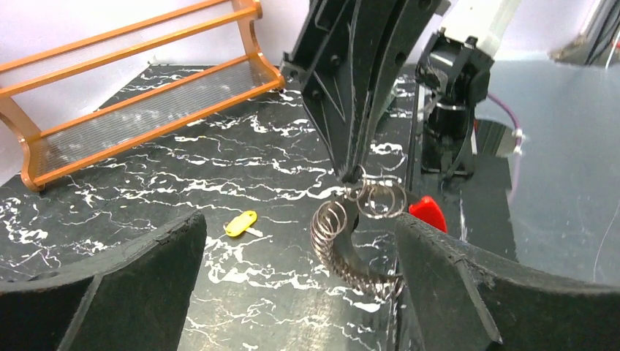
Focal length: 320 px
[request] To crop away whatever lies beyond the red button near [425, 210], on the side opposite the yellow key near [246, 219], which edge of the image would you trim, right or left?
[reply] right
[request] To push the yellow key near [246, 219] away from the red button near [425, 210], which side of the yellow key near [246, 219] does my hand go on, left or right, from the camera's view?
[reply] right
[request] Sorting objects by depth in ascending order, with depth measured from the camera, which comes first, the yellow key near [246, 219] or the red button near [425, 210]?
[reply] the red button
